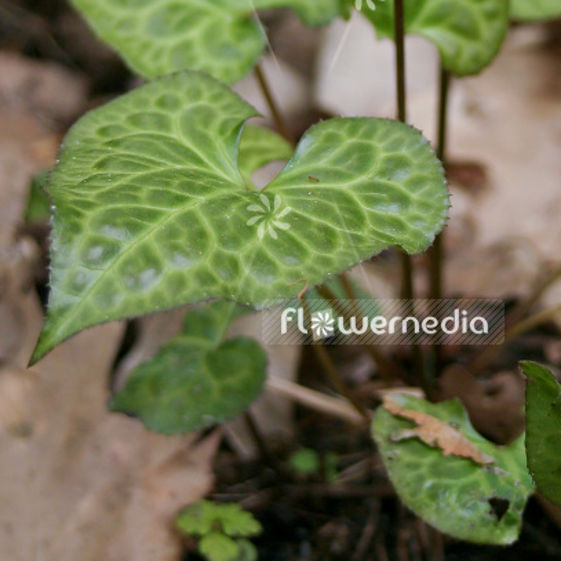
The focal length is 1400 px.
> What's the camera depth reading for the dry fallen leaf at (x=434, y=433)?
around 0.258 m
> So how far away from us is the small seedling at (x=222, y=534) in this picture?
around 0.275 m
> Give me the depth of the point at (x=130, y=437).
around 0.291 m
> Along the viewing direction, how far away is the thin twig at (x=554, y=276)?
around 0.307 m
